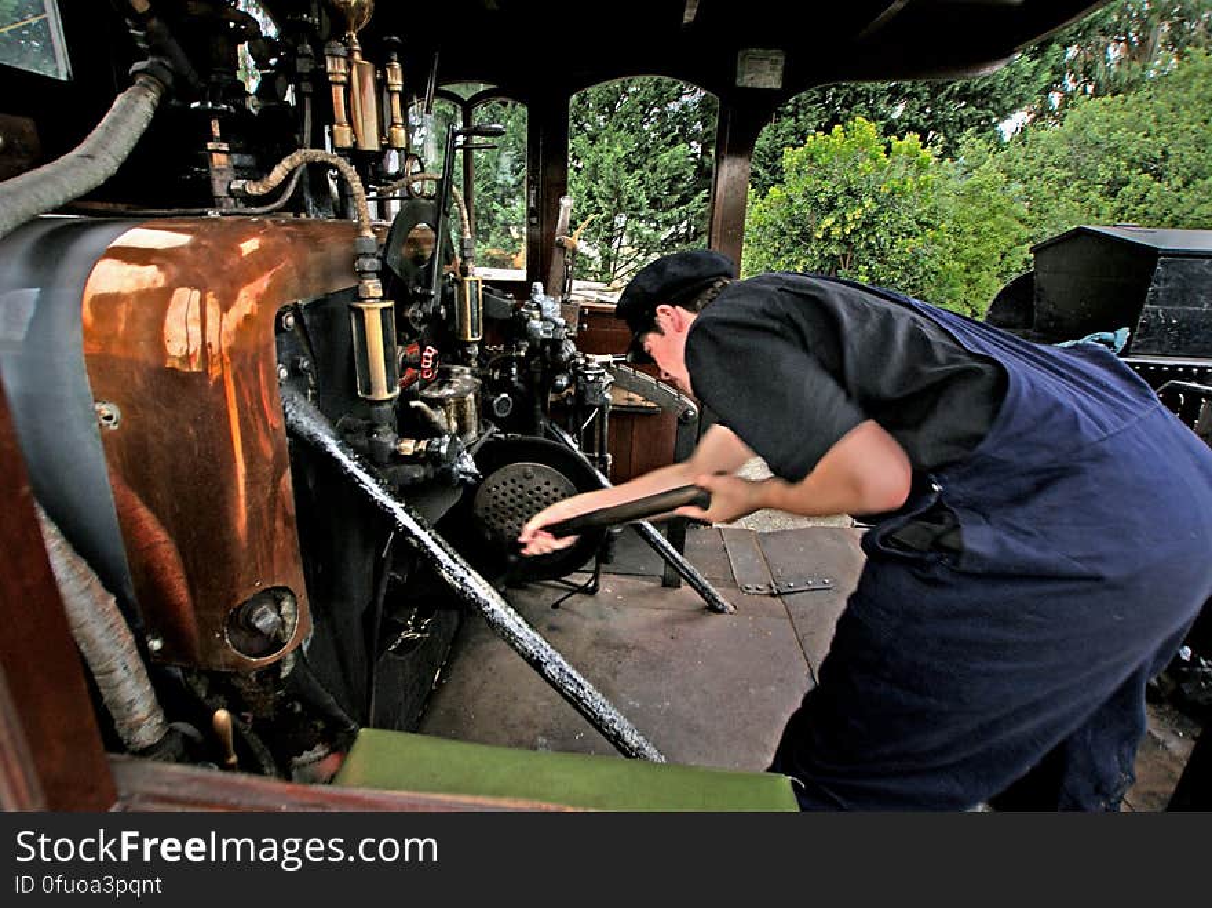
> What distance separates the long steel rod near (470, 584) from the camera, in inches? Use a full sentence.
The camera is separated from the long steel rod near (470, 584) by 41.5 inches.
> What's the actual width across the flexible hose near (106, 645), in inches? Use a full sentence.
The span of the flexible hose near (106, 645) from edge to edge is 1.9 inches.
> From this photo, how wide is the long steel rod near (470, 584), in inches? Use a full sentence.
Measured across, the long steel rod near (470, 584) comes to 1.5 inches.
